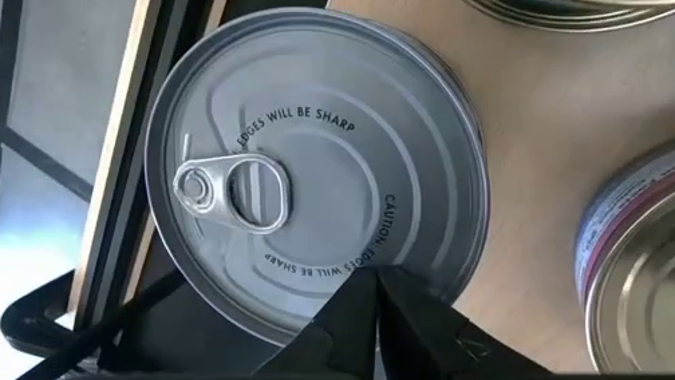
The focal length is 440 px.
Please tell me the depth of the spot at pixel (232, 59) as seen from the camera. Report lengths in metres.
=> ~0.105m.
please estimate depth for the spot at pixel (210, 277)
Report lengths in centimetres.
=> ~12.2cm.
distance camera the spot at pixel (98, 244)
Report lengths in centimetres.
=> ~27.0cm.
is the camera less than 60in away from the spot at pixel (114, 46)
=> Yes.
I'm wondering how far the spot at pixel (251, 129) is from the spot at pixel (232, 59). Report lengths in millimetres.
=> ~17mm.
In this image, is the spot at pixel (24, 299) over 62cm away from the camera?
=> No.
